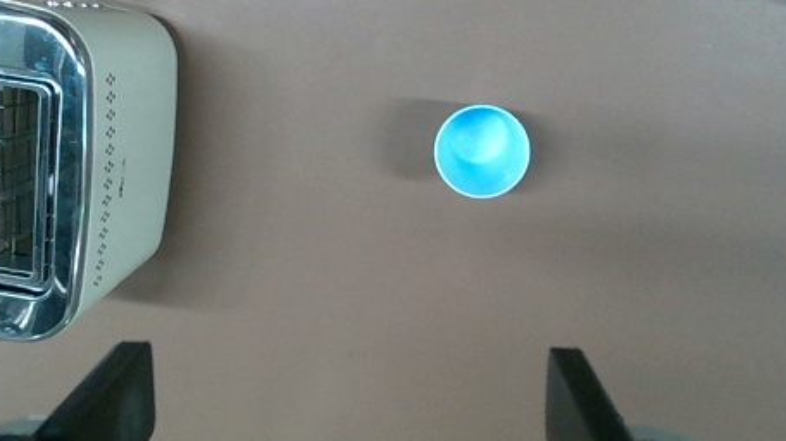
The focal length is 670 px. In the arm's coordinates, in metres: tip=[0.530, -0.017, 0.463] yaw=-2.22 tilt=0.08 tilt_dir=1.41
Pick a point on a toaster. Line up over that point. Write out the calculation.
Toaster: at (64, 85)
Going straight down, the gripper lands at: (417, 135)
Error right in the image ≈ -0.238 m
Error up in the image ≈ 0.062 m
Image right, in the arm's axes = (cos(yaw), sin(yaw)) = (cos(-2.22), sin(-2.22)) = (-0.605, -0.797)
Image up, in the arm's axes = (-sin(yaw), cos(yaw)) = (0.797, -0.605)
Move = error right * image right + error up * image up = -0.238 * (-0.605, -0.797) + 0.062 * (0.797, -0.605) = (0.193, 0.152) m
Target = tip + move = (0.530, -0.017) + (0.193, 0.152) = (0.723, 0.135) m
Distance to move = sqrt(0.193^2 + 0.152^2) = 0.246 m
Lined up before moving (within 0.02 m)? 0.246 >= 0.02, so no
